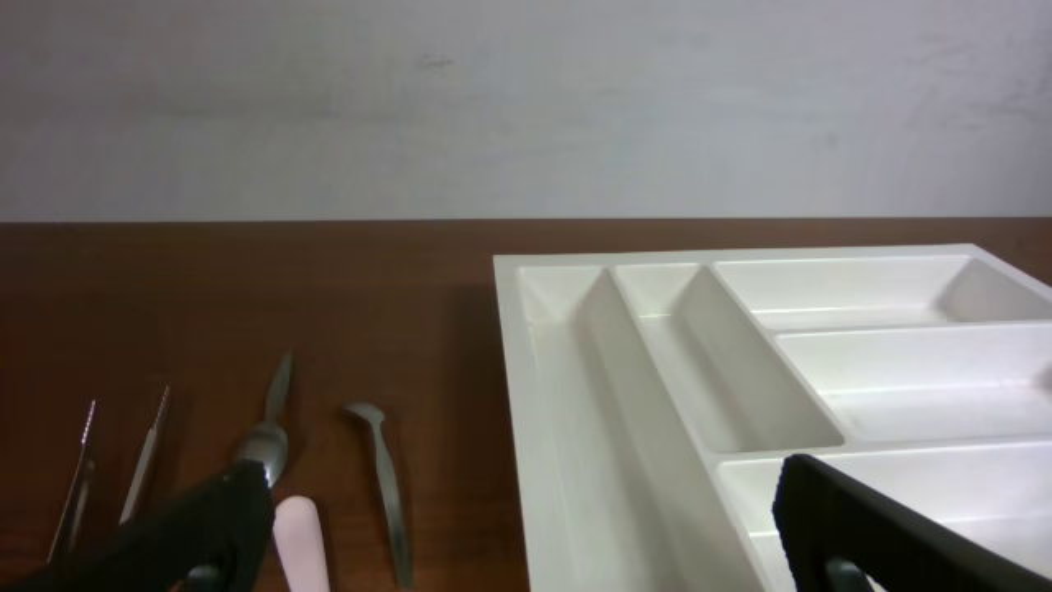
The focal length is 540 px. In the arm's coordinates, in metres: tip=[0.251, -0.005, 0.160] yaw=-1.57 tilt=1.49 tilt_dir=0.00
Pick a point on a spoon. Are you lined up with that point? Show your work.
Spoon: pixel (364, 410)
Going straight down, the gripper lands: below the image
Gap right in the image ≈ -0.101 m
Gap up in the image ≈ 0.194 m
Image right, in the arm's axes = (cos(yaw), sin(yaw)) = (cos(-1.57), sin(-1.57)) = (0.001, -1.000)
Image up, in the arm's axes = (-sin(yaw), cos(yaw)) = (1.000, 0.001)
Move = gap right × image right + gap up × image up = -0.101 × (0.001, -1.000) + 0.194 × (1.000, 0.001) = (0.194, 0.101) m
New position = tip + move = (0.251, -0.005) + (0.194, 0.101) = (0.445, 0.096) m
Length of the move = √(0.194² + 0.101²) = 0.219 m
Lined up (within 0.02 m)? 0.219 ≥ 0.02, so no
